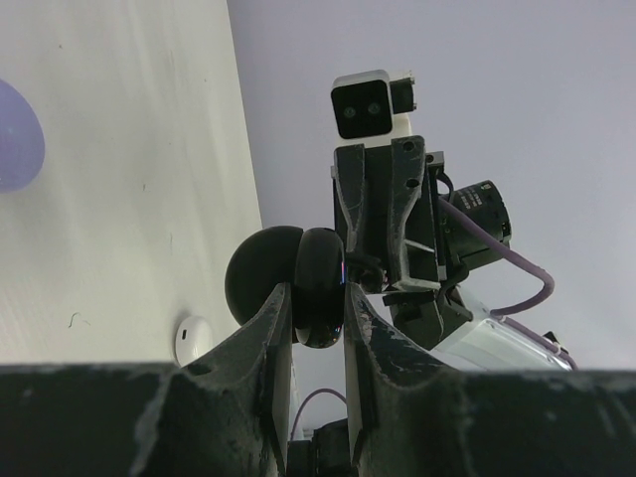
Query: In this picture, how far from the camera is the spot at pixel (542, 116)?
Result: roughly 70.2 cm
Query: Give me the depth of the spot at pixel (524, 185).
Result: roughly 74.2 cm
Query: Compute the depth of the spot at pixel (80, 67) in camera coordinates.
Result: roughly 23.7 cm
Query: What's the range from the camera to the spot at pixel (217, 289)?
Result: roughly 44.5 cm
Query: please estimate depth for the spot at pixel (366, 239)
Result: roughly 20.5 cm
Query: Compute the depth of the spot at pixel (139, 344) in camera coordinates.
Result: roughly 27.5 cm
Query: Tell me how far it is between the spot at pixel (139, 344) and the spot at pixel (217, 289).
Result: roughly 17.2 cm
